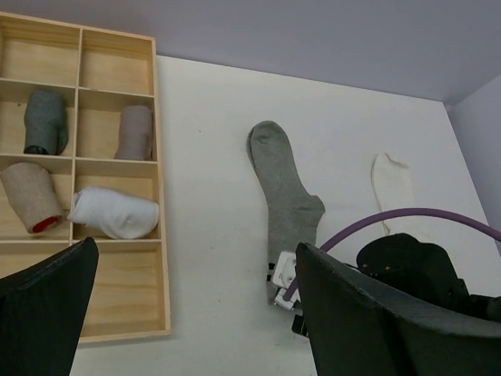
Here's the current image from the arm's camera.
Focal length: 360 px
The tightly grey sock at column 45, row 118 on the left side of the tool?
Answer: yes
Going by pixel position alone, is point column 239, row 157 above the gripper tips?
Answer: yes
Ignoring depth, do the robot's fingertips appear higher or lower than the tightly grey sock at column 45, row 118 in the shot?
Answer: lower
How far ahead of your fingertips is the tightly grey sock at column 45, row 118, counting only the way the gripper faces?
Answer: 293 mm
